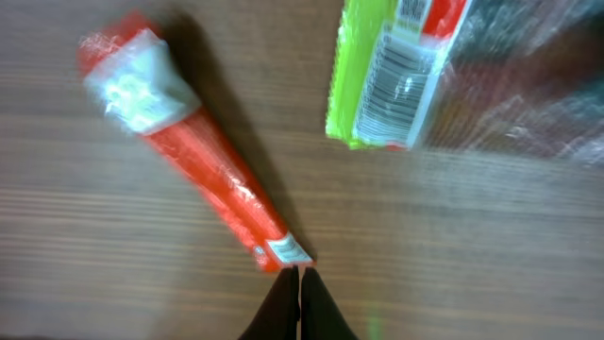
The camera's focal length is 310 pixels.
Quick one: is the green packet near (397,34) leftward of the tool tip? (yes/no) No.
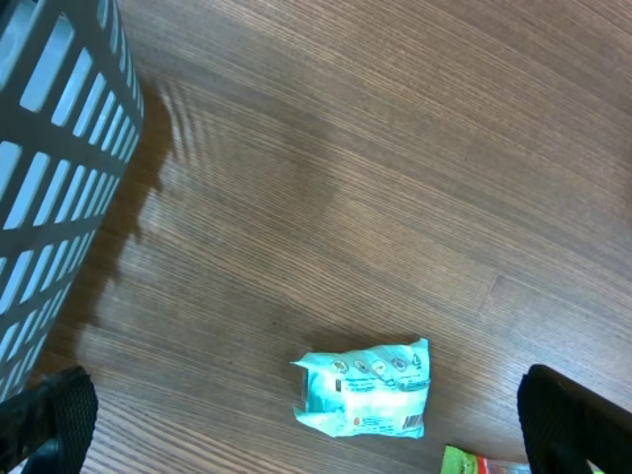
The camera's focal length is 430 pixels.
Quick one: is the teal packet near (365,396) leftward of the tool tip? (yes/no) No.
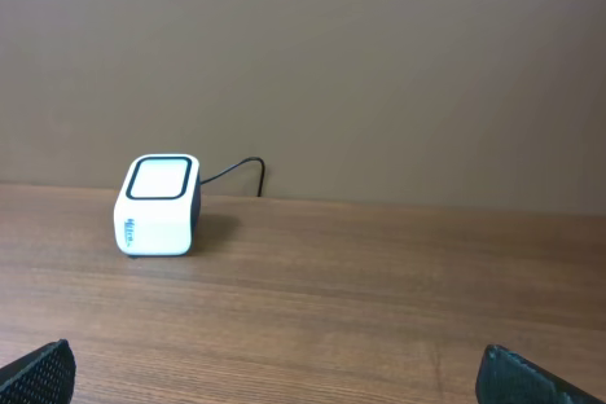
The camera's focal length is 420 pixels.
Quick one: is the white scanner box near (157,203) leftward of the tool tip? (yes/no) Yes.
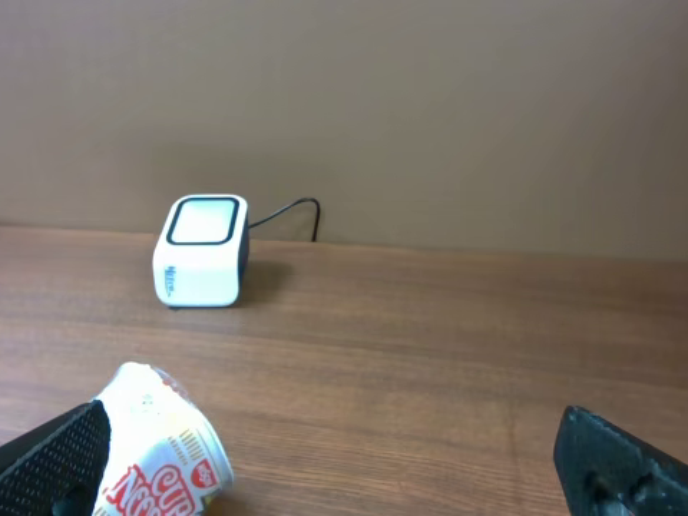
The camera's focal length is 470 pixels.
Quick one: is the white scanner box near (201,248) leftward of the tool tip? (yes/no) Yes.
